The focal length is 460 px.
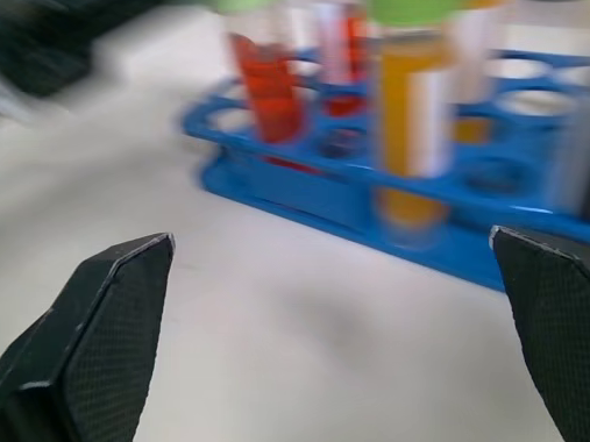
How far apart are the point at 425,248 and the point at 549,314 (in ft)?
0.42

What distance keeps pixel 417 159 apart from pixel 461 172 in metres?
0.02

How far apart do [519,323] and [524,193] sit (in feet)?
0.34

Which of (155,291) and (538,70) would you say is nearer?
(155,291)

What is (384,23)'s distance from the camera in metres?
0.16

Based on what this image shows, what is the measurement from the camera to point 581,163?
0.16 metres

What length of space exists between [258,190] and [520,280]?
0.18 meters

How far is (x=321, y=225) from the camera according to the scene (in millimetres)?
231

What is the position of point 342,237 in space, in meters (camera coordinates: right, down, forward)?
(0.023, 0.008, 0.227)

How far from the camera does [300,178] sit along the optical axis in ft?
0.77

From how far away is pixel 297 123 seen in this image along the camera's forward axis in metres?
0.24

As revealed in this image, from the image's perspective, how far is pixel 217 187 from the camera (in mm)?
269

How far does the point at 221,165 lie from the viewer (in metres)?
0.28

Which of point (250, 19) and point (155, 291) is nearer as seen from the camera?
point (155, 291)

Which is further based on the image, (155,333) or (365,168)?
(365,168)

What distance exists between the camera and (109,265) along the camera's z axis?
0.240 ft

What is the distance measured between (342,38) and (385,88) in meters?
0.09

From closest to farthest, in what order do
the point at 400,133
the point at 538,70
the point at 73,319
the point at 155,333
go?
the point at 73,319 → the point at 155,333 → the point at 400,133 → the point at 538,70

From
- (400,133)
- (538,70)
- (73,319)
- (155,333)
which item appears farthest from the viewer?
(538,70)

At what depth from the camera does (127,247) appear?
0.09 m

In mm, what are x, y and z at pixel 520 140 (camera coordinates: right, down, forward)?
(96, -34, 197)

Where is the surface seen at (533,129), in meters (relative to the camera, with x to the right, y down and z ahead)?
(0.102, -0.039, 0.198)

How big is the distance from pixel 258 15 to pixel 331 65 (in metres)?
0.07
